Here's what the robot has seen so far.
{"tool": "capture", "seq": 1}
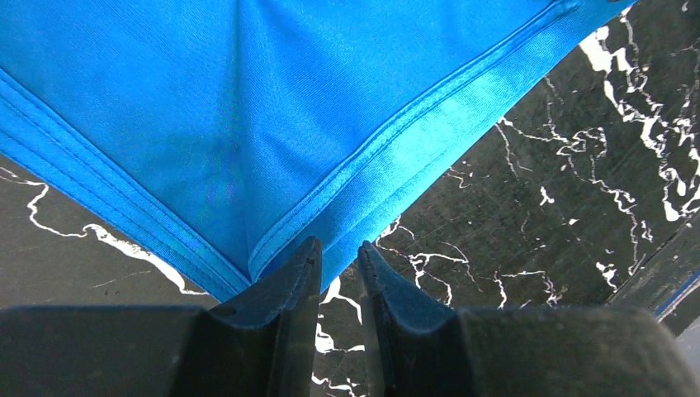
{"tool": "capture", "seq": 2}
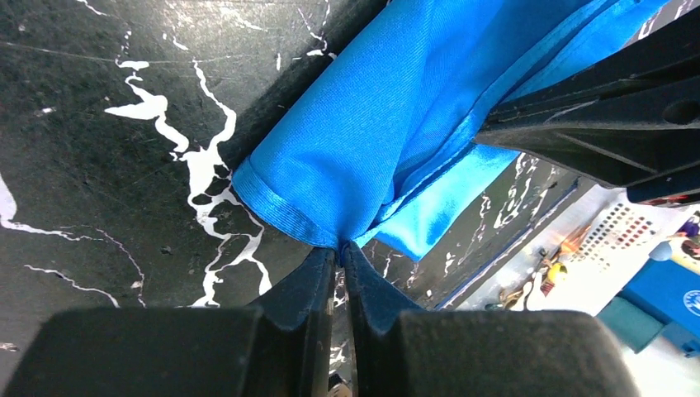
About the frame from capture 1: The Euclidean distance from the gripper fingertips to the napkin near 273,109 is 6.0 centimeters.
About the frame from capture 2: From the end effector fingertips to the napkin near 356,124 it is 5.2 centimeters.
